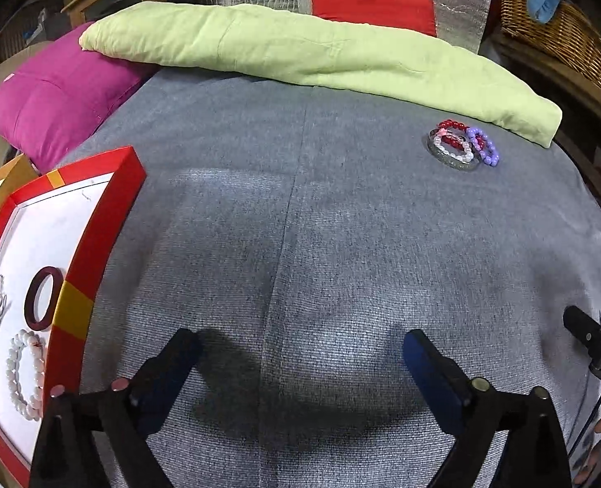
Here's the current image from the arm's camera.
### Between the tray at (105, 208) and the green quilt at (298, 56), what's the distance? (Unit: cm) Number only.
29.2

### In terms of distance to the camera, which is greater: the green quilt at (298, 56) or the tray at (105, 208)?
green quilt

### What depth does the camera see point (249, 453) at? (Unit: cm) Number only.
7.8

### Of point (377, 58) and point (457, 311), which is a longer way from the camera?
point (377, 58)

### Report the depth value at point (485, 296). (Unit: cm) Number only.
12.1

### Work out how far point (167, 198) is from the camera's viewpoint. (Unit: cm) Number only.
16.5

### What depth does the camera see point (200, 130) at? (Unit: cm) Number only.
22.5

